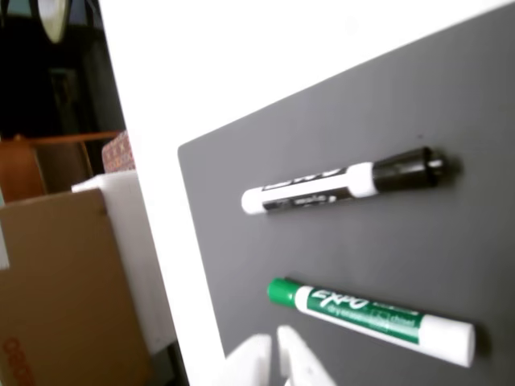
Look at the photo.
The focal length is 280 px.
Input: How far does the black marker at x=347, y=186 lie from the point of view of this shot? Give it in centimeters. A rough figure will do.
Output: 14 centimeters.
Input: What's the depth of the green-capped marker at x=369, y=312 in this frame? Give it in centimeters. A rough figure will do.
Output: 15 centimeters.
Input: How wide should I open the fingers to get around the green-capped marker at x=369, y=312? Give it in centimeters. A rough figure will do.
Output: 2 centimeters.
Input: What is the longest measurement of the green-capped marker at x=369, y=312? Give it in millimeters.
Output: 117 millimeters.
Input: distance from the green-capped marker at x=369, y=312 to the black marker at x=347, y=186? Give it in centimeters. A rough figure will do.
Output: 7 centimeters.
